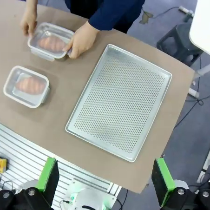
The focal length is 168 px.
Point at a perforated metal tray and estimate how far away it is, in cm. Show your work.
Position in the image: (118, 102)
Opposite edges: (98, 146), (142, 58)
Size in the image = sqrt((142 - 98)^2 + (146 - 58)^2) = 98 px
True size ≈ 40.8 cm
Depth = focal length * true size / size in the image = 168 * 40.8 / 98 = 69.9 cm
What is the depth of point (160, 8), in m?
1.614
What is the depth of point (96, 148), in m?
0.660
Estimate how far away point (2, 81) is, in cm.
67.2
